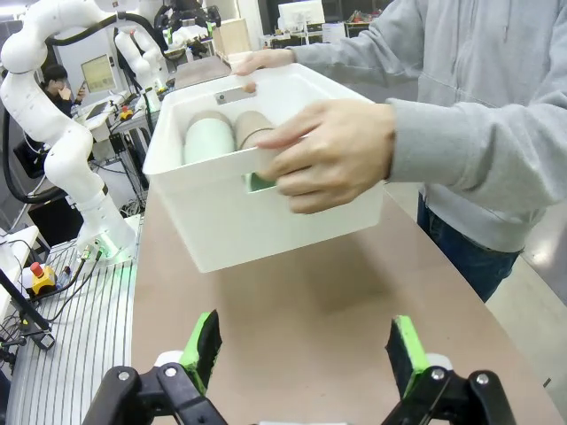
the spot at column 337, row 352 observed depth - 446 mm
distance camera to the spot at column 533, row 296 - 1329 mm
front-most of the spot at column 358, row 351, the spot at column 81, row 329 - the spot at column 358, row 351
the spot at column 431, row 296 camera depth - 490 mm
